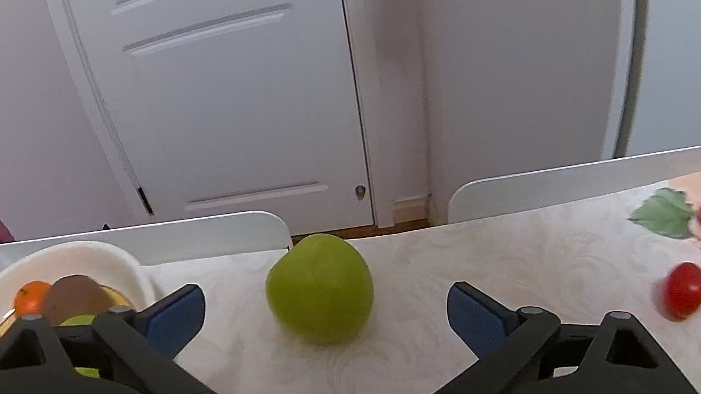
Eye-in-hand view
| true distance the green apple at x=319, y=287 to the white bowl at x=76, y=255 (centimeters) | 17.7 |
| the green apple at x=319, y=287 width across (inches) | 2.0 |
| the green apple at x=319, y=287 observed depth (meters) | 0.182 |
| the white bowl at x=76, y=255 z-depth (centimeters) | 23.9 |
